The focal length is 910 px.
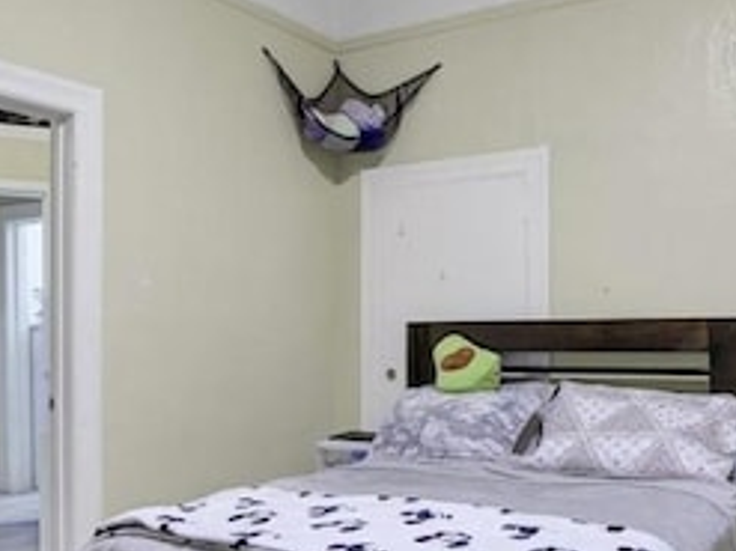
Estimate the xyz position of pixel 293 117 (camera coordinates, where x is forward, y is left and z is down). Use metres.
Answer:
(4.64, 0.36, -0.78)

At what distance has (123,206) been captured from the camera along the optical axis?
3.72m

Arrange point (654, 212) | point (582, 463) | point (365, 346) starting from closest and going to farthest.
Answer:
1. point (582, 463)
2. point (654, 212)
3. point (365, 346)

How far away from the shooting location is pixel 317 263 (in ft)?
15.7

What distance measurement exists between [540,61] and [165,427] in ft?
7.84

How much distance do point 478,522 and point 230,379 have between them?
199 centimetres

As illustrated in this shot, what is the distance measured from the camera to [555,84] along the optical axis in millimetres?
4253

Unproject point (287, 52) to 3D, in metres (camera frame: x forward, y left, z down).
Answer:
(4.64, 0.39, -1.10)

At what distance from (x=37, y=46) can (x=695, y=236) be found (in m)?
2.72

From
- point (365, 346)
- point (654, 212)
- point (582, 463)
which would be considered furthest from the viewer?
point (365, 346)

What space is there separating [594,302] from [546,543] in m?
2.04

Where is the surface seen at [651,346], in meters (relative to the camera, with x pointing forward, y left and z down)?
(3.81, -1.22, 0.31)

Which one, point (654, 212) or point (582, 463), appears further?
point (654, 212)

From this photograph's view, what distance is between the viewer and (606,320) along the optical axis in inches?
157

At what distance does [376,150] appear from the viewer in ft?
15.6

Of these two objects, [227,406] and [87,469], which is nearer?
[87,469]

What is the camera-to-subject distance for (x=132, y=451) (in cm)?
370

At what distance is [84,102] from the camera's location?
11.7ft

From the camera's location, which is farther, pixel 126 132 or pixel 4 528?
pixel 4 528

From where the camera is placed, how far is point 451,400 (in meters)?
3.81

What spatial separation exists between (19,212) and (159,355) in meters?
3.41

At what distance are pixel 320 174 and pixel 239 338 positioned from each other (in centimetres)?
106

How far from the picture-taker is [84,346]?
11.6 feet
